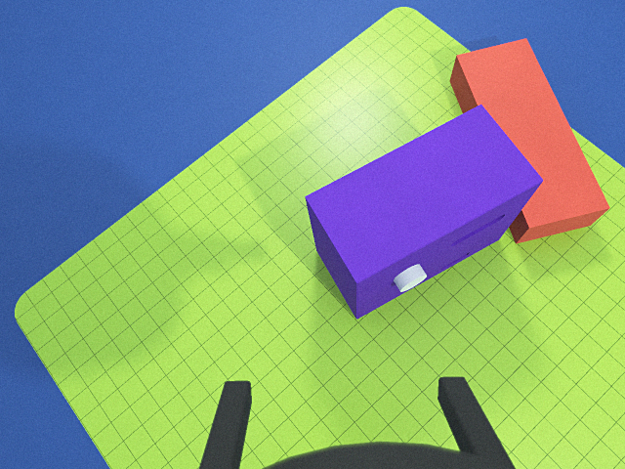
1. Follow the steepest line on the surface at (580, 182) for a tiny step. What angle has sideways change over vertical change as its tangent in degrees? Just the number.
90
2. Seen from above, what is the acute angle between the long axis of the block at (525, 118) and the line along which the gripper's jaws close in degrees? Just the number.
78
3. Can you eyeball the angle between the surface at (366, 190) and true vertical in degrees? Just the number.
90
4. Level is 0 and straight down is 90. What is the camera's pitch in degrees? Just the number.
68
